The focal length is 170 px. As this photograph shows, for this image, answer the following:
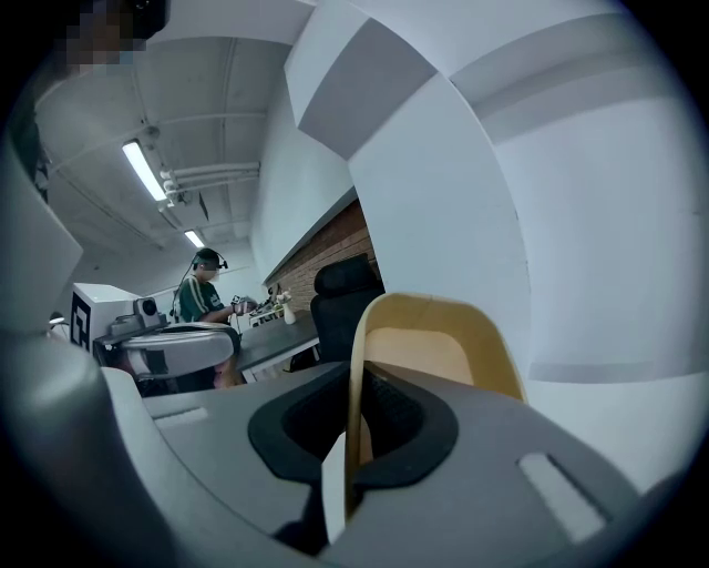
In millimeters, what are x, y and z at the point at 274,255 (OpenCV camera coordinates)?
(-1199, -365, 2223)

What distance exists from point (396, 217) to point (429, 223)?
0.349 feet

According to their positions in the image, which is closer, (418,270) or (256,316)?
(418,270)

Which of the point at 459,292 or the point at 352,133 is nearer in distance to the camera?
the point at 459,292

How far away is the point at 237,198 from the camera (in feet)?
9.247

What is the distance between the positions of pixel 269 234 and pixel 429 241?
2303 mm

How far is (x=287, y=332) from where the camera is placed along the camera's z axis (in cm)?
126.6

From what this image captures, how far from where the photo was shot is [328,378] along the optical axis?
0.081 m

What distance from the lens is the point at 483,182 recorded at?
0.828 ft

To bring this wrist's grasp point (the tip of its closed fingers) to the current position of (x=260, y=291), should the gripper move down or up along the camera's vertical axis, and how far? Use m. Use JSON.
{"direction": "down", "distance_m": 0.257}

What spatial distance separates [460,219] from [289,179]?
49.80 inches

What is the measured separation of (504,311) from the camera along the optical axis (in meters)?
0.286

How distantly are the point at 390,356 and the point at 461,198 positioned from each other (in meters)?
0.350

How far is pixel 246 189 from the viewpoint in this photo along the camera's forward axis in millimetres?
2661

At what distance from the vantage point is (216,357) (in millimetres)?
97

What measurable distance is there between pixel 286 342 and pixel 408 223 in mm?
1038

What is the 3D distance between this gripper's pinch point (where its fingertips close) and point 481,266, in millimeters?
349

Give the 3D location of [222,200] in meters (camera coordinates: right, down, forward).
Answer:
(-2.803, -1.672, 2.672)

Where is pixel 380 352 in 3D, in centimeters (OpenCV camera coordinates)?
(1.9, 6.0, 13.4)

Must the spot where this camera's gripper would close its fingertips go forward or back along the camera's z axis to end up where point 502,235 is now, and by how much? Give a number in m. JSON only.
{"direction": "forward", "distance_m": 0.151}

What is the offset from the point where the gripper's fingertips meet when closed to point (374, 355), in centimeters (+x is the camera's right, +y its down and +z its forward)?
(2.1, 1.0, 2.6)

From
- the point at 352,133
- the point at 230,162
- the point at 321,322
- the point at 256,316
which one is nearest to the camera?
the point at 352,133

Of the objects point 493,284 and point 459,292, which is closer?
point 493,284

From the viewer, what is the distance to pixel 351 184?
2.005 ft

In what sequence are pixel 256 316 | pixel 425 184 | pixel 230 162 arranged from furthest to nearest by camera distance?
1. pixel 256 316
2. pixel 230 162
3. pixel 425 184

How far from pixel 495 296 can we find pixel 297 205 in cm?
123.1

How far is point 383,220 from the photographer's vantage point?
49.0 centimetres
